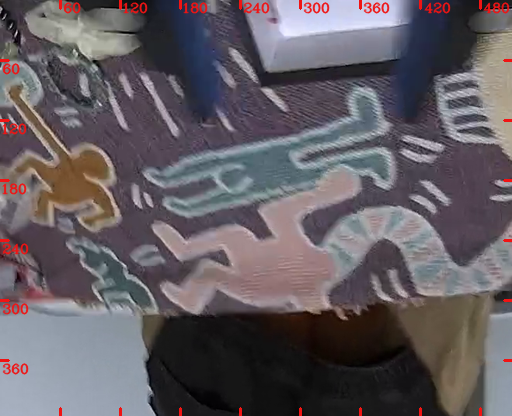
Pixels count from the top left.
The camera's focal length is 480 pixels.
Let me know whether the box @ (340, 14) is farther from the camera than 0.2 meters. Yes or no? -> yes
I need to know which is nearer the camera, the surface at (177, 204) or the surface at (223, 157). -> the surface at (223, 157)
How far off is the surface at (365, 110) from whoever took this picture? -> 0.330 meters
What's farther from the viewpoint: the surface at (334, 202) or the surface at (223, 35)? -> the surface at (334, 202)
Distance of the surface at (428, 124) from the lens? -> 0.323 meters
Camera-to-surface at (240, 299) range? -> 0.503 meters
